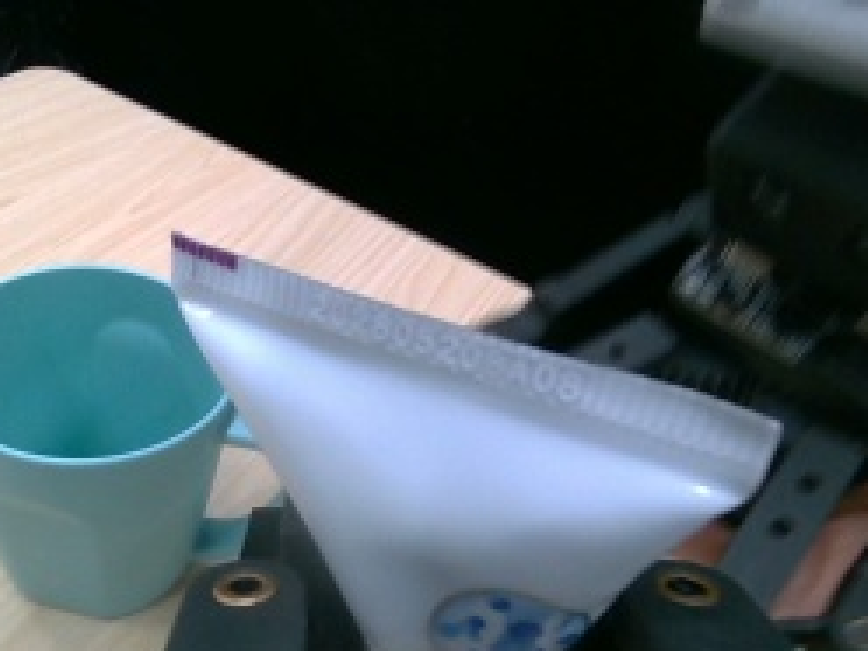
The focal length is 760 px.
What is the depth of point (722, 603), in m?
0.07
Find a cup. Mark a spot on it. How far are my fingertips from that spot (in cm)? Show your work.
Where the fingertips would meet: pixel (419, 463), depth ≈ 11.2 cm
Cup: pixel (75, 474), depth ≈ 19.7 cm
Ahead = object depth − fingertip depth = 19.7 − 11.2 = 8.5 cm
Right of the fingertips ≈ -8.1 cm
Down from the fingertips ≈ 0.8 cm
Straight-line distance = √(ahead² + right² + down²) = √(8.5² + (-8.1)² + 0.8²) = 11.8 cm
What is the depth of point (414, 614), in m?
0.07
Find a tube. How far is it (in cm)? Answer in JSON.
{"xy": [449, 460], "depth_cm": 6.3}
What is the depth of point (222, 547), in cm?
27.3
